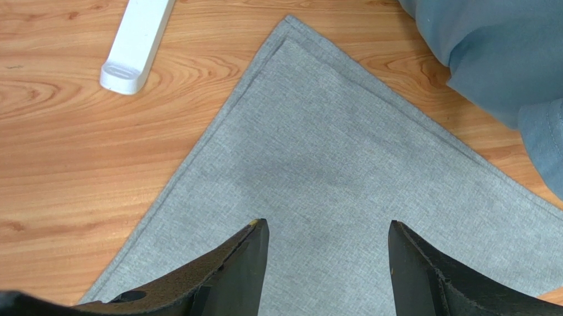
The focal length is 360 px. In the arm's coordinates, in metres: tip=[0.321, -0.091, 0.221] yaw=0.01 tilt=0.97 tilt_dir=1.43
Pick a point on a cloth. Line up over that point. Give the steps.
Cloth: pixel (318, 157)
Spot straight below the gripper: (283, 219)
Error right in the image ≈ 0.034 m
Error up in the image ≈ 0.063 m
Image right, in the arm's axes = (cos(yaw), sin(yaw)) = (cos(0.01), sin(0.01)) = (1.000, 0.010)
Image up, in the arm's axes = (-sin(yaw), cos(yaw)) = (-0.010, 1.000)
Move = error right × image right + error up × image up = 0.034 × (1.000, 0.010) + 0.063 × (-0.010, 1.000) = (0.033, 0.063) m
Goal = tip + move = (0.321, -0.091) + (0.033, 0.063) = (0.354, -0.028) m
Length of the move = √(0.033² + 0.063²) = 0.071 m
Lined up before the move (within 0.02 m)? 0.071 ≥ 0.02, so no
